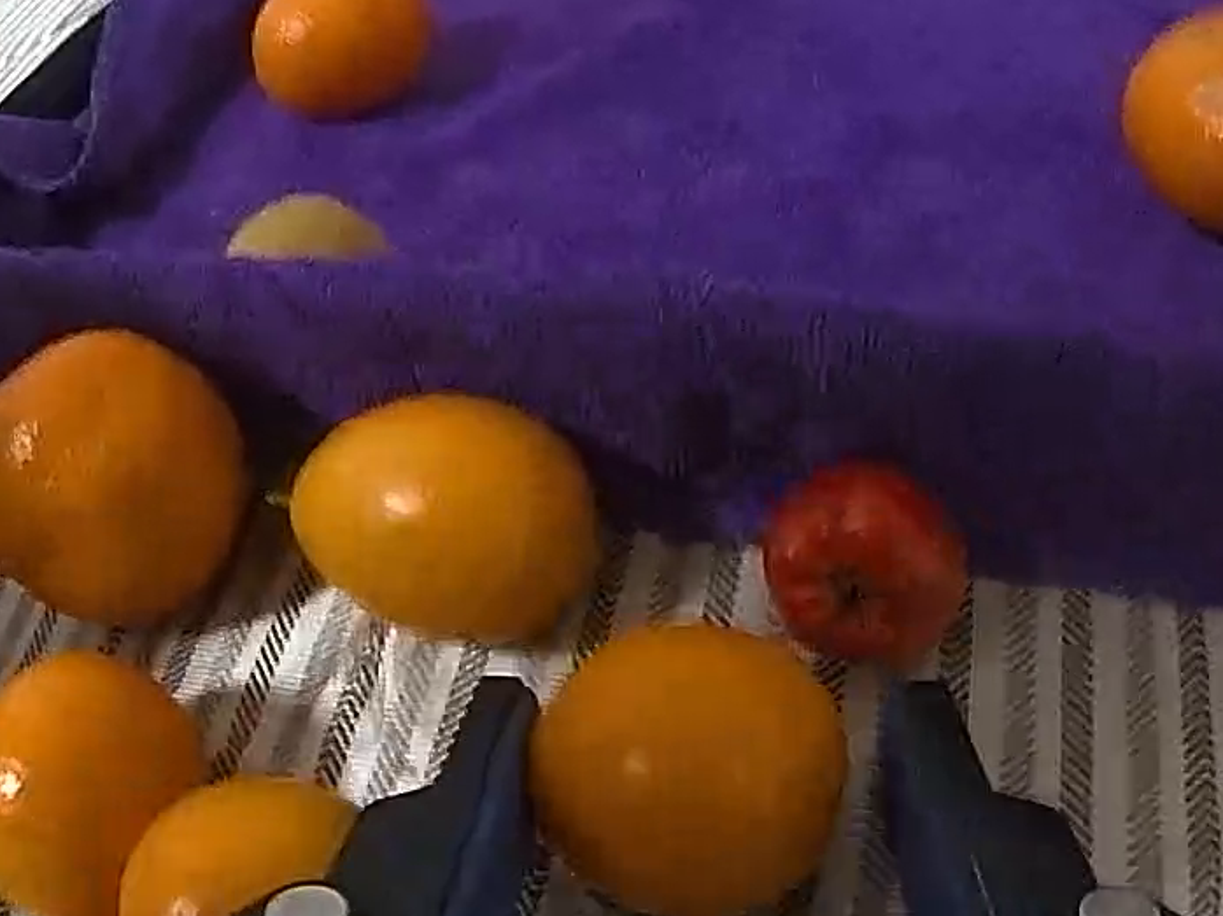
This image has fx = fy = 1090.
Q1. Would you say the orange seen at 687,769 is wider than 49 mm? (yes/no)
A1. no

Q2. Is the small red fruit seen at 862,559 farther from the camera than the orange seen at 687,769, or is it the other way around?
A2. small red fruit

Q3. Along the viewing direction, how far away is the purple towel seen at 868,69, in mm? Just the number.
A3. 214

